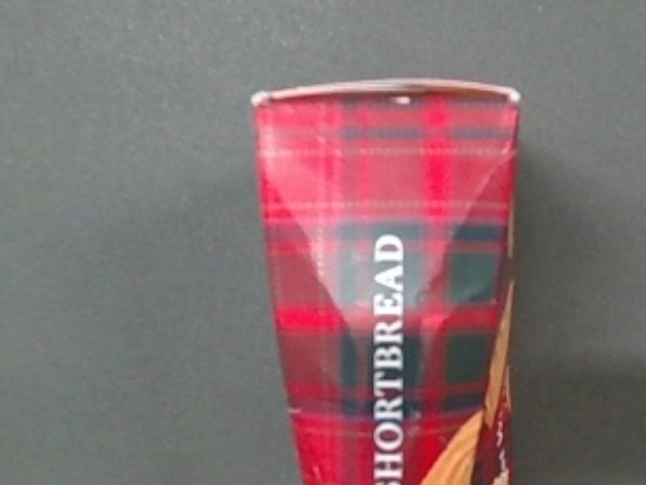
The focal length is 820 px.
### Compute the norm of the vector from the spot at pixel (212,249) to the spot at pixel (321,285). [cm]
12

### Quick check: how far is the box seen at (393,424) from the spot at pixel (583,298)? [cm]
12

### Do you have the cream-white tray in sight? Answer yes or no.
no

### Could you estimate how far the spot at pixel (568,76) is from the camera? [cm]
22

